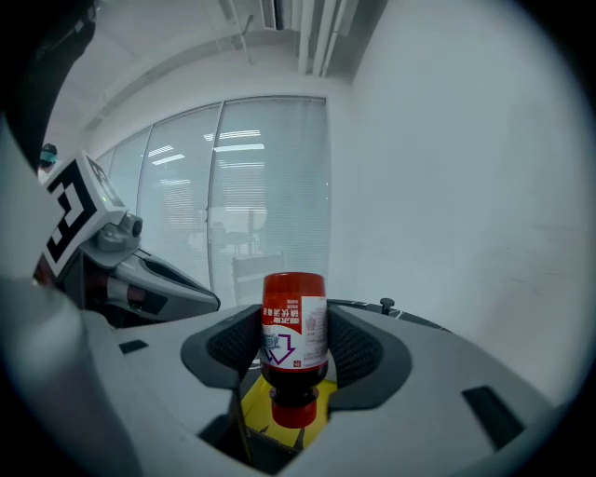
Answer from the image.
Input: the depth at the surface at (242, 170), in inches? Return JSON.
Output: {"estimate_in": 46.2}
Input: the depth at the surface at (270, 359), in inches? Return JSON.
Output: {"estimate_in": 2.7}
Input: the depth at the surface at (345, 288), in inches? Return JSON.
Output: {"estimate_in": 45.9}
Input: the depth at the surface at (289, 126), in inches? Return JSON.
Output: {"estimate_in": 45.6}
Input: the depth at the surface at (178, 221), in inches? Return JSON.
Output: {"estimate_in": 46.1}
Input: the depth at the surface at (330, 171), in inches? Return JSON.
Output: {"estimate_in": 46.8}
